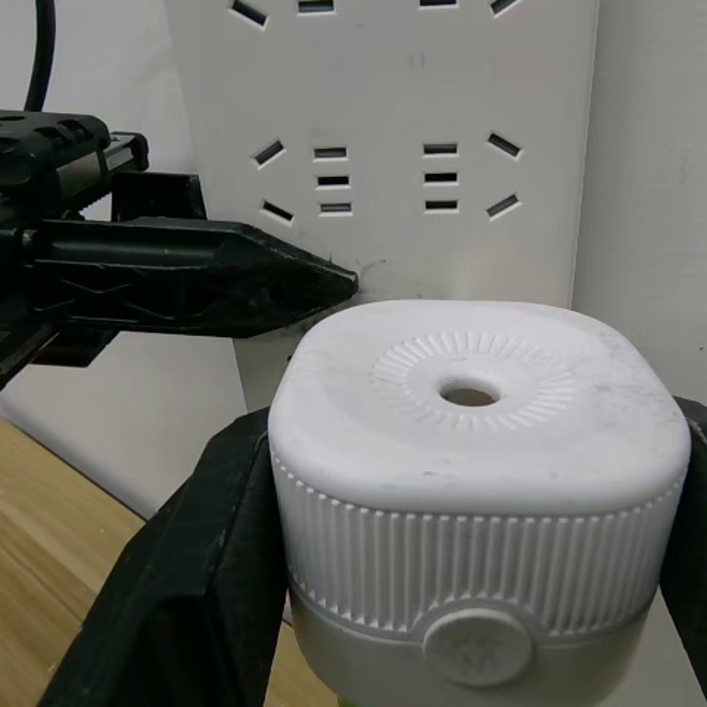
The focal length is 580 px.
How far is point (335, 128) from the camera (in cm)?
12.2
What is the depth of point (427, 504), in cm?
6.3
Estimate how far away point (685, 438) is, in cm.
7.2
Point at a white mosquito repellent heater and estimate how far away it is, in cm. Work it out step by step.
Pixel: (477, 444)
Endpoints: (279, 503), (678, 503)
Size in pixels = 678 − 279 = 399 px
Real size ≈ 4.9 cm
Depth = focal length × real size ÷ size in pixels = 580 × 4.9 ÷ 399 = 7.1 cm
